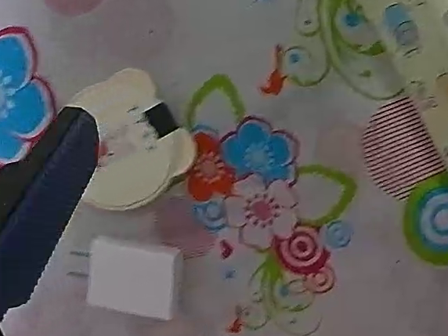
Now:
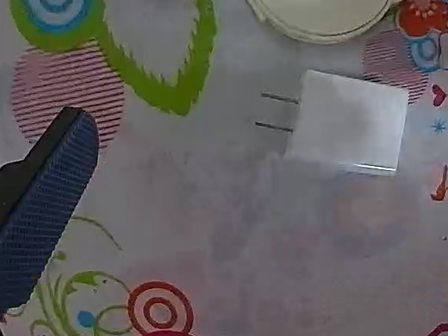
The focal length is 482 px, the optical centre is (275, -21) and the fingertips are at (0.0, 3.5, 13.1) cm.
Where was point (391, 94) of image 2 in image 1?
[159, 259]
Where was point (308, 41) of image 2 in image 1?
[105, 210]
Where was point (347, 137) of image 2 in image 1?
[128, 293]
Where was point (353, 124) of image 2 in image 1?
[132, 283]
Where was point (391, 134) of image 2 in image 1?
[162, 291]
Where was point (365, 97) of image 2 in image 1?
[138, 262]
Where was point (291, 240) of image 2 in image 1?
out of view
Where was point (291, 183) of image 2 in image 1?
[105, 315]
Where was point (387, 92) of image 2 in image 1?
[156, 257]
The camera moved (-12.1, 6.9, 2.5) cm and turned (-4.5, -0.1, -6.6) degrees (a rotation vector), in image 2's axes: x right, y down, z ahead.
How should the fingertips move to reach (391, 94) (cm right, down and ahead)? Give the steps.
Same point in image 1: (159, 259)
Lens distortion: too large to triangulate
Depth by eye ≈ 19.2 cm
Right of the camera ≈ 4.8 cm
Down from the camera ≈ 4.8 cm
Offset = (right, down, depth) − fingertips = (4.8, 4.8, 19.2) − (0.0, 3.5, 13.1) = (4.8, 1.3, 6.1) cm
Would the fingertips close on that exact spot? no
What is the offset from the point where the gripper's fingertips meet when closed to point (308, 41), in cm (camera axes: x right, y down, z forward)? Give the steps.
Same point in image 1: (105, 210)
Lens distortion: too large to triangulate
Depth by eye ≈ 21.9 cm
Right of the camera = (x − centre x) × depth ÷ focal length = (308 − 275) × 21.9 ÷ 482 = 1.5 cm
Down from the camera = (y − centre y) × depth ÷ focal length = (41 − (-21)) × 21.9 ÷ 482 = 2.8 cm
Offset = (right, down, depth) − fingertips = (1.5, 2.8, 21.9) − (0.0, 3.5, 13.1) = (1.5, -0.7, 8.8) cm
Would the fingertips close on that exact spot? no
